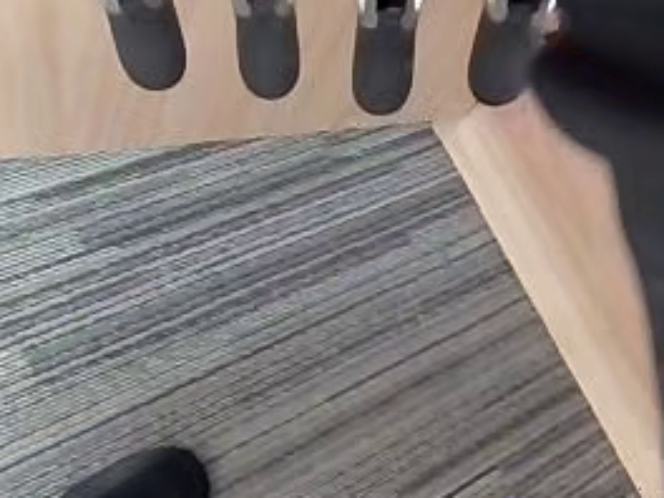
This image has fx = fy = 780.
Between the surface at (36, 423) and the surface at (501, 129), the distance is 17.7 inches.
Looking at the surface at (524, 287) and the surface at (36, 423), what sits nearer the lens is the surface at (36, 423).
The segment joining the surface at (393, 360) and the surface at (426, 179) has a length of 7.1 inches.
